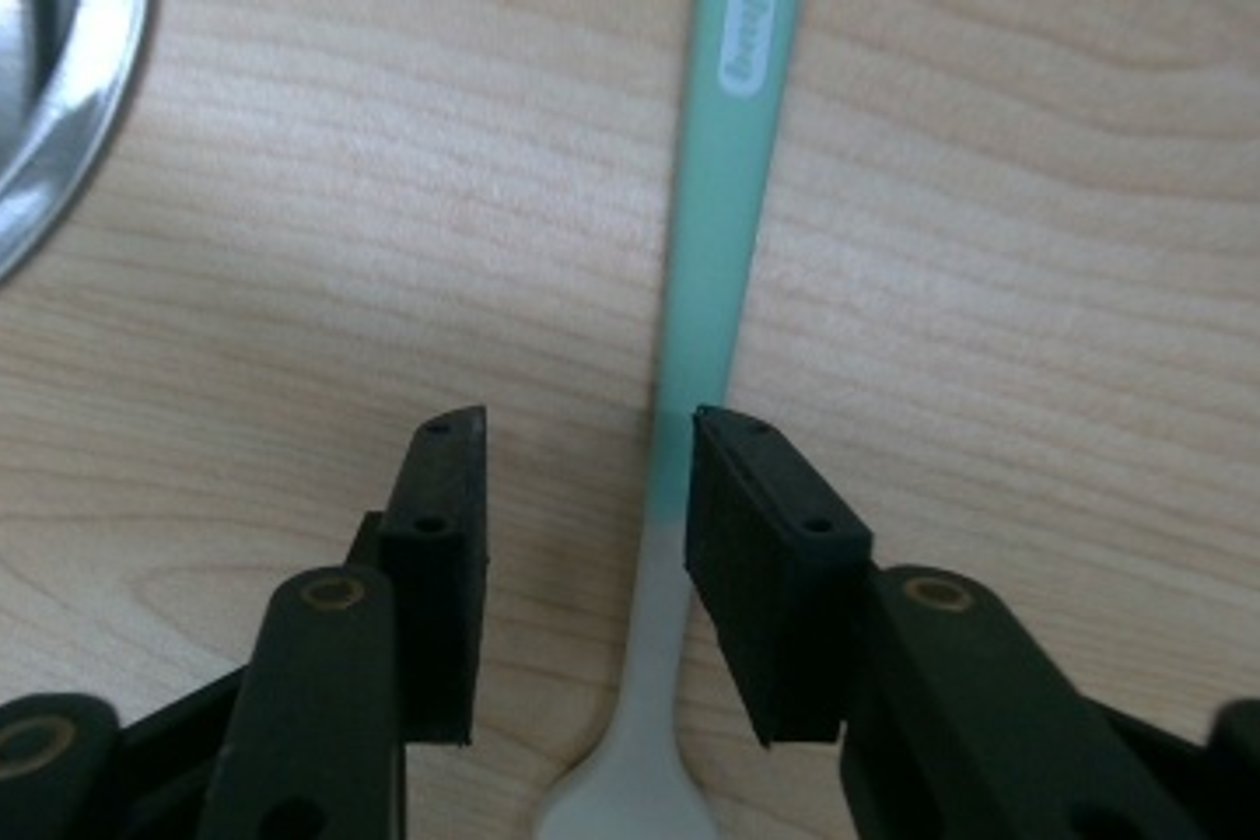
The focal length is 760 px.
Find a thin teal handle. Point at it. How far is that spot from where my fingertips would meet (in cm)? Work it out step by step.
Where the fingertips would meet: at (587, 463), depth ≈ 11.2 cm
Thin teal handle: at (736, 54), depth ≈ 11.1 cm
Forward = object depth - fingertip depth = 11.1 - 11.2 = -0.1 cm
Right of the fingertips ≈ 2.2 cm
Down from the fingertips ≈ -6.0 cm
Distance = √(forward² + right² + down²) = √((-0.1)² + 2.2² + (-6.0)²) = 6.4 cm
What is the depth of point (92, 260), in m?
0.123
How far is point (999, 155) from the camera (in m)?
0.119
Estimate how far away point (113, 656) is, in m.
0.131
